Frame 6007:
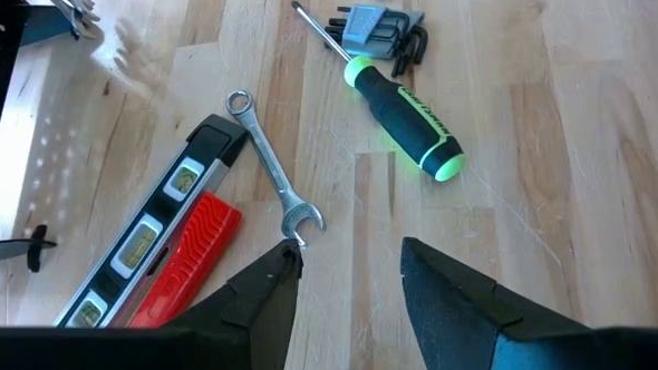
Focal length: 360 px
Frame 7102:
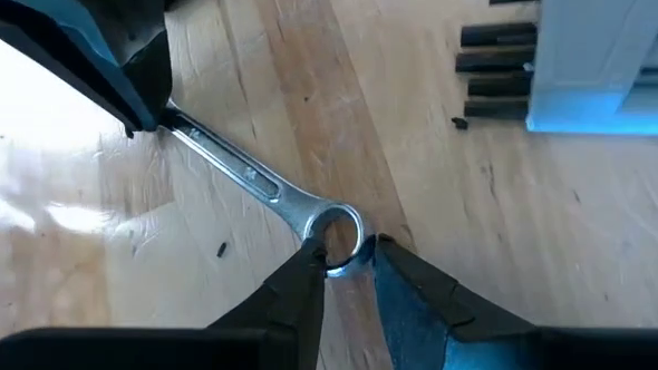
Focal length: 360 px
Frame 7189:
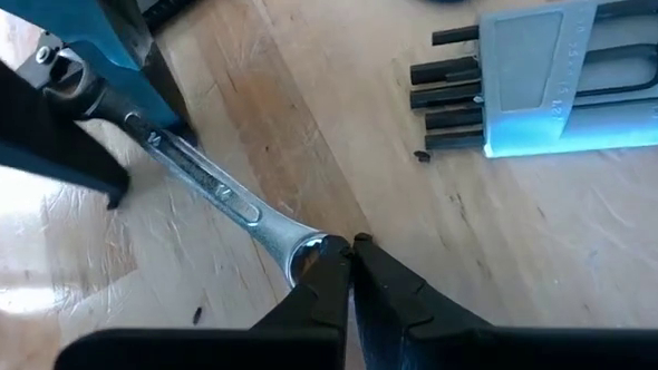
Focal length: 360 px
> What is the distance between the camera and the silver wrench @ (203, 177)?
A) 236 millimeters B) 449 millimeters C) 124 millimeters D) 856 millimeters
C)
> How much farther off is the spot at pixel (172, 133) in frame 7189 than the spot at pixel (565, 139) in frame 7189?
31 millimeters.
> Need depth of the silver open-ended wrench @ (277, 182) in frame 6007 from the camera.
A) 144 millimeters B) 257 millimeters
B)
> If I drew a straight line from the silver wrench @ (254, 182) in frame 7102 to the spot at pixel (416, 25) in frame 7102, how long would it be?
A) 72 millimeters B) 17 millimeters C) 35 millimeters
A)
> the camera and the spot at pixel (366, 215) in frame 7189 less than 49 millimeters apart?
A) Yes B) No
B)
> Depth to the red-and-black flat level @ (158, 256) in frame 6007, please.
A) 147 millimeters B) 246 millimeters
B)
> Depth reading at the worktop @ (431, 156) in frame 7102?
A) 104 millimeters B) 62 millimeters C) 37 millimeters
A)
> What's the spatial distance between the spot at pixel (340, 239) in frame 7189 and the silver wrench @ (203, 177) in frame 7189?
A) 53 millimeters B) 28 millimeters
A)
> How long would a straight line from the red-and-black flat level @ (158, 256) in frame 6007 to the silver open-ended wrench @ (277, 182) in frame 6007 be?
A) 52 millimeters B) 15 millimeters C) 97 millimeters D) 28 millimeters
C)
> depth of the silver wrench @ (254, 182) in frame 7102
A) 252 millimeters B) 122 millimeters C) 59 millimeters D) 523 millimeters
B)
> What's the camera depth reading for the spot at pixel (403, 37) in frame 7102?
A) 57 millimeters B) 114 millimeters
B)
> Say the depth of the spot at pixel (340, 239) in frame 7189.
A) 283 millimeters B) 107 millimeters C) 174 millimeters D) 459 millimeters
B)
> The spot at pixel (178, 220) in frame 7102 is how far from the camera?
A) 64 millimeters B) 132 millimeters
B)
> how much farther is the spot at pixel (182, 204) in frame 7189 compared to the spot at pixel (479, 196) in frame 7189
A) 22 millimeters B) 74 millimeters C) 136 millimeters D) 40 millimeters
A)
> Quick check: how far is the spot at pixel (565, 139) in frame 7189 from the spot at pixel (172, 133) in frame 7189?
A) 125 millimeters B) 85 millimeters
A)
